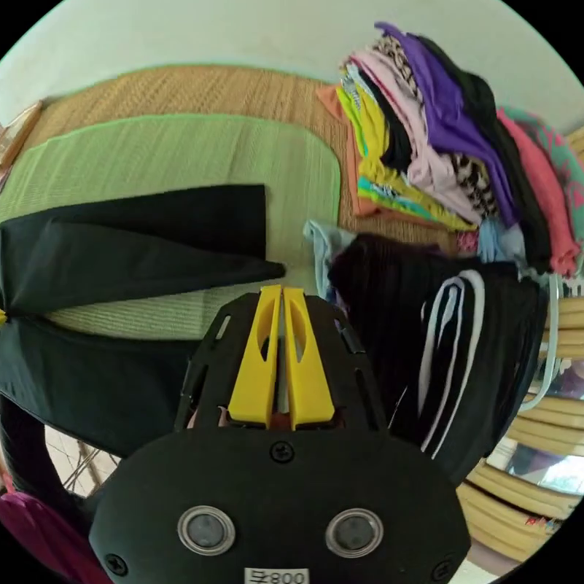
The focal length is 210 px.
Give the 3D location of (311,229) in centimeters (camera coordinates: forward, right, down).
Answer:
(32.3, 3.2, -10.1)

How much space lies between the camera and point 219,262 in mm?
321

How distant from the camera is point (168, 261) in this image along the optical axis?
29.7cm

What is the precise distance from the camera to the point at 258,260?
33.7 centimetres

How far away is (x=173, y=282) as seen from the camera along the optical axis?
0.30 meters

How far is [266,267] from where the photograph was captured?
0.34m

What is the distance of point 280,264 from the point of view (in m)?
0.35

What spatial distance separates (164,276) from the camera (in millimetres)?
298

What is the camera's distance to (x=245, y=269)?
0.33m

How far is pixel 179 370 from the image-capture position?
0.28 meters
